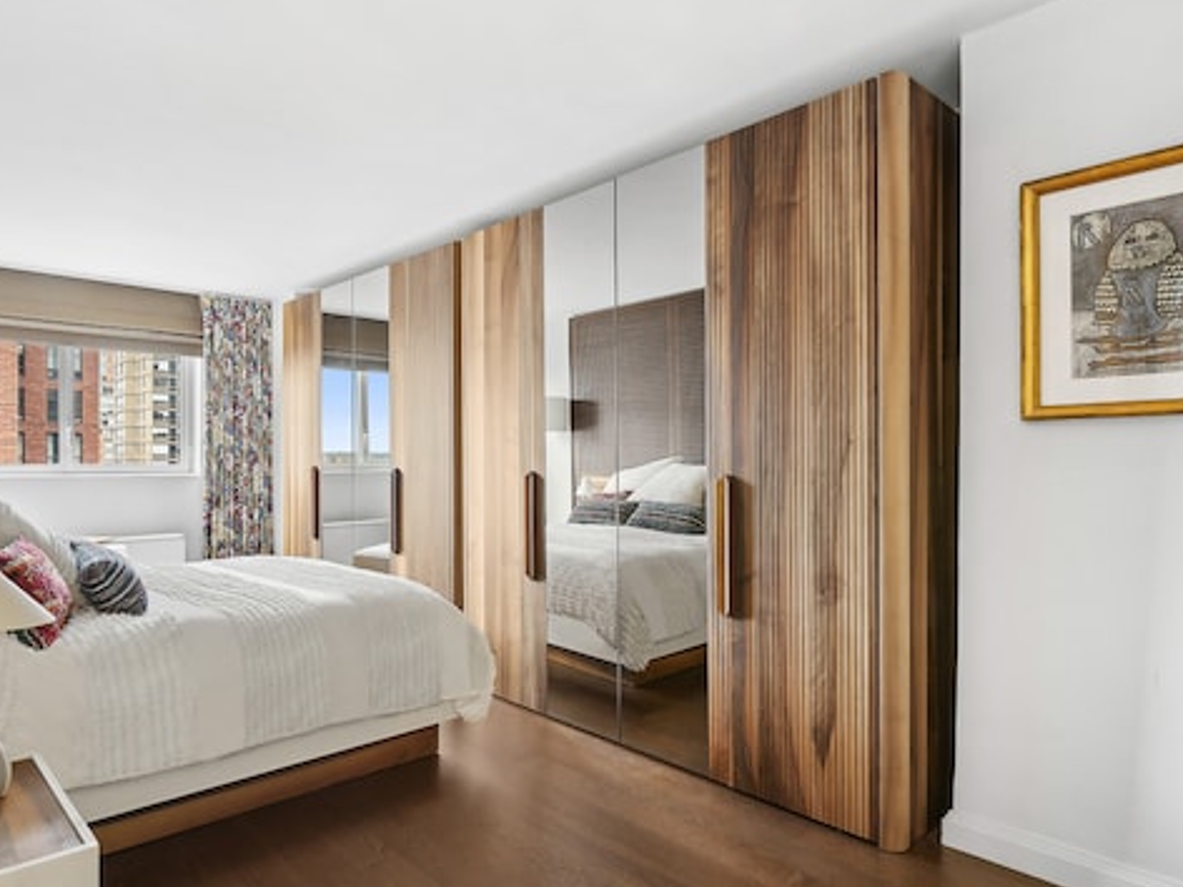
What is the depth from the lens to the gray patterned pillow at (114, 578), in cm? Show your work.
Opposite edges: (77, 590), (147, 590)
Real size across the line of sight ≈ 22.8 cm
Size in the image = 147 - 77 = 70 px
Focal length ≈ 800 px
Depth = focal length · real size / size in the image = 800 · 22.8 / 70 = 260.6 cm
